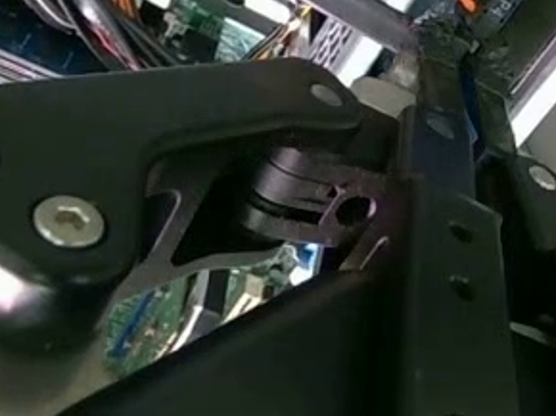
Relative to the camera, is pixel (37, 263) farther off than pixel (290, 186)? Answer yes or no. No.
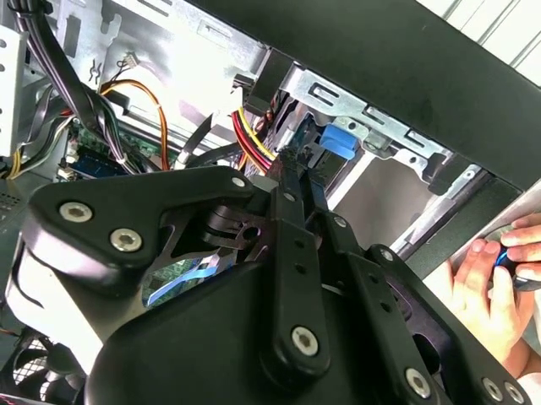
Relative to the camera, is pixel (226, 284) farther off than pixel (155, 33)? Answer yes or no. No.
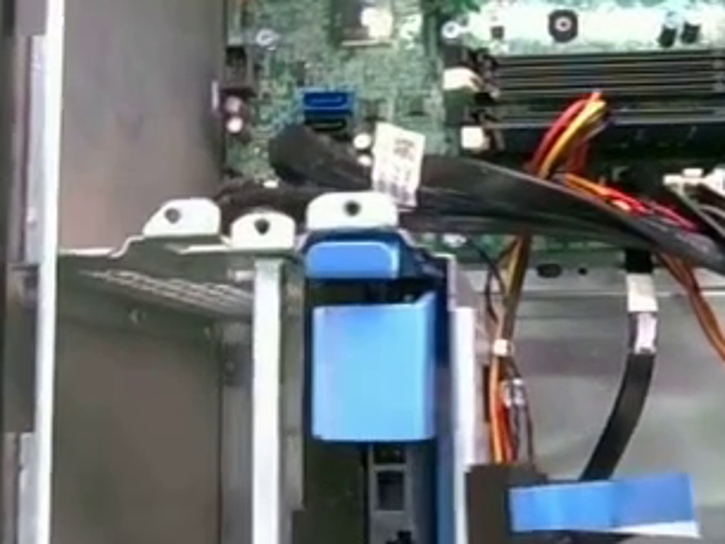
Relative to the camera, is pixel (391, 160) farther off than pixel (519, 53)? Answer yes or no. No.
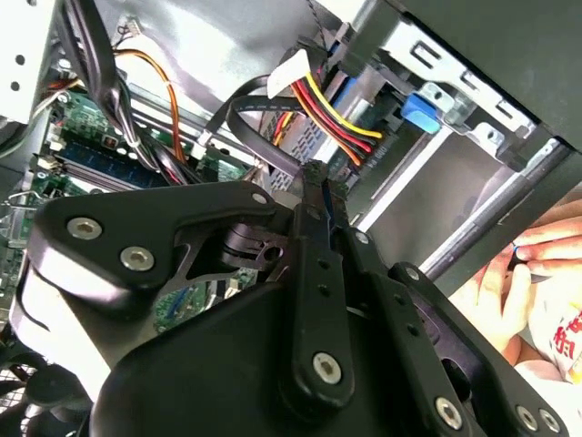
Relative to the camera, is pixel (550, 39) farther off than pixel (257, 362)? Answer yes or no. Yes.
